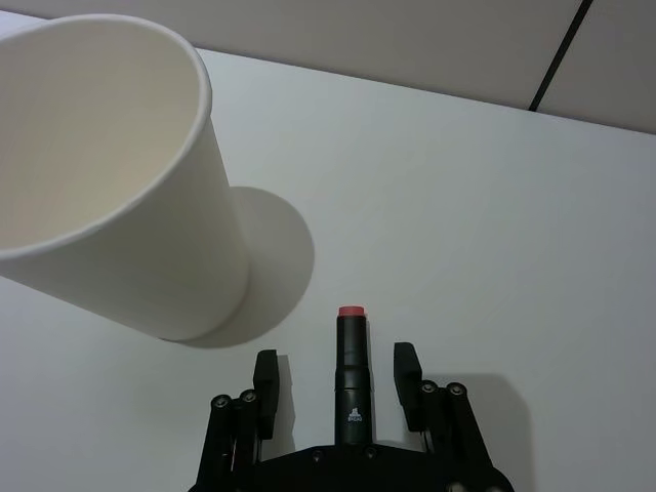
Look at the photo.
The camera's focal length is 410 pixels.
[request] How far away from the viewer does the spot at pixel (x=332, y=23) sit in metres? Digits only.
[reply] 0.248
[request] How far away from the viewer does the spot at pixel (x=34, y=17) sit in metres? Digits only.
[reply] 0.323
[request] How far away from the viewer does the spot at pixel (x=18, y=174) sit in metres? Digits only.
[reply] 0.139
[request] How far away from the viewer does the spot at pixel (x=334, y=177) sit in metres? Digits only.
[reply] 0.239
[request] How far away from the viewer does the spot at pixel (x=406, y=138) sit in metres? Digits only.
[reply] 0.247
[request] How far away from the viewer does the spot at pixel (x=119, y=219) sit in metres? Digits only.
[reply] 0.094
[request] Checking: how far is the spot at pixel (x=584, y=115) from my camera right now in metres? Digits only.
[reply] 0.247
[request] How much distance lies between the spot at pixel (x=18, y=174) and the spot at pixel (x=584, y=115), point to point in metres? Digits only.
[reply] 0.294
